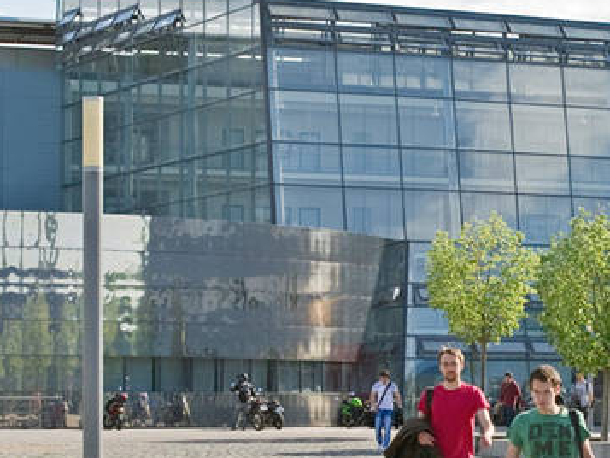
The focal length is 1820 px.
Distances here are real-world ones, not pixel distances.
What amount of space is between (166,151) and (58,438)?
22.4 metres

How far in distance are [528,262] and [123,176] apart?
22953 millimetres

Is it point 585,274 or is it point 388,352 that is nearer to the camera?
point 585,274

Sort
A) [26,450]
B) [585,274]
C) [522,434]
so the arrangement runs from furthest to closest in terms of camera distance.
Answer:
[585,274] > [26,450] > [522,434]

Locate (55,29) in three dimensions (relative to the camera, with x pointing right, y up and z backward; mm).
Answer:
(-10561, 8428, -77199)

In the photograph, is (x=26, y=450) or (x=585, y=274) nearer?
(x=26, y=450)

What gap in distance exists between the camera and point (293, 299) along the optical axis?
60816 millimetres

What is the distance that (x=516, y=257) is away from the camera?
2040 inches

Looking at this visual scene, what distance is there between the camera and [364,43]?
213ft

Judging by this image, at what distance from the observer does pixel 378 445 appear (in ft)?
130

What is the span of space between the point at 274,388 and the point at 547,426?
49.9 metres

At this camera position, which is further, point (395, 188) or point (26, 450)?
point (395, 188)

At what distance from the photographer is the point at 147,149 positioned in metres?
68.8

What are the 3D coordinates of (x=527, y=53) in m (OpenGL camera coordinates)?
(8.17, 6.44, -68.25)

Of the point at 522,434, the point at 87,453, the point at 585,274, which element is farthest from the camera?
the point at 585,274

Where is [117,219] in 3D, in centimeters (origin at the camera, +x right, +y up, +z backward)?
(-600, 31, -5804)

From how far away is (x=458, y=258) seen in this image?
5123 centimetres

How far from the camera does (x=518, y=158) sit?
220ft

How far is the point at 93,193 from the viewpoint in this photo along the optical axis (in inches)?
640

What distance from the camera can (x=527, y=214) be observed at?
66.5m

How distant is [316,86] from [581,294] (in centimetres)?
2020

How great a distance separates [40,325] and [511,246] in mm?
15152

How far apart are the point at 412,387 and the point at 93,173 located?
47354 mm
